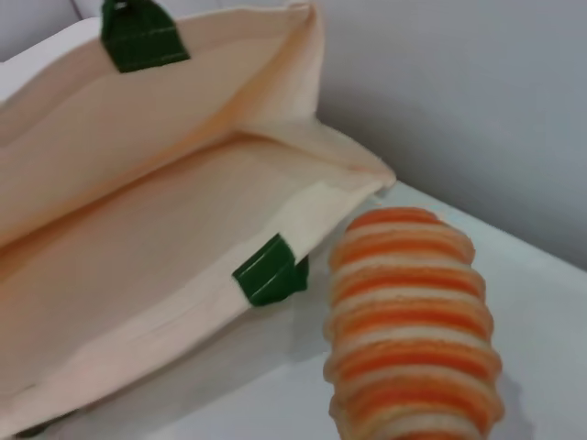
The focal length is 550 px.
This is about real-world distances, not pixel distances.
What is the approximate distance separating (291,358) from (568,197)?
20.7cm

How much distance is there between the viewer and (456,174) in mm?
429

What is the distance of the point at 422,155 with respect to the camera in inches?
17.49

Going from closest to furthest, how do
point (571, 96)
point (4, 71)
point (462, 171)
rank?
point (571, 96), point (462, 171), point (4, 71)

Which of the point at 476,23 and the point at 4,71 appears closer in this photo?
the point at 476,23

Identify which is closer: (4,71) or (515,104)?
(515,104)

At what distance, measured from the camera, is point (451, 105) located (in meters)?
0.390

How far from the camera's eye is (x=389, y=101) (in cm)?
43.5

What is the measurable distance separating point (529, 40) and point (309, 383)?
23.4 centimetres

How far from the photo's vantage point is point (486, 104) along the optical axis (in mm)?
366

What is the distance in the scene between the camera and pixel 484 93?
362mm

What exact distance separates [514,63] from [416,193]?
0.122 metres

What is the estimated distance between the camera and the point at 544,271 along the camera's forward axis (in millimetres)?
349

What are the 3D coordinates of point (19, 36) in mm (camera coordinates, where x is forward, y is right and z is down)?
(783, -391, -259)

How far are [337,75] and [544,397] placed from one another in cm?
29.0

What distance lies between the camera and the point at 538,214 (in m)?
0.391

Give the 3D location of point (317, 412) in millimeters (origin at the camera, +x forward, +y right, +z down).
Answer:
(316, 10, 108)

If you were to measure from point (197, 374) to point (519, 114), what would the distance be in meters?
0.260

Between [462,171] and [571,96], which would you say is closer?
[571,96]

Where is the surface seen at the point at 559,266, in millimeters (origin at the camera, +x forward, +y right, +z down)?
(350, 162, 28)

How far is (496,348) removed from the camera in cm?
32.0

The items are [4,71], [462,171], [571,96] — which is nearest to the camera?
[571,96]
